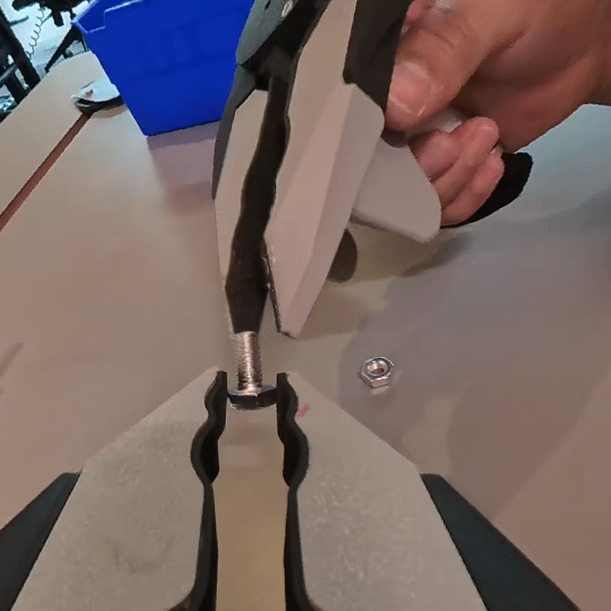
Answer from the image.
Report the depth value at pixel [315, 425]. 0.106 m
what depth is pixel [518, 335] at 0.247 m
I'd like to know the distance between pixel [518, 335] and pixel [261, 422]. 0.123 m
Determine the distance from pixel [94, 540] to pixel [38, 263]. 0.398 m
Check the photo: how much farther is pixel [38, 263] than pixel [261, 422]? 0.175 m
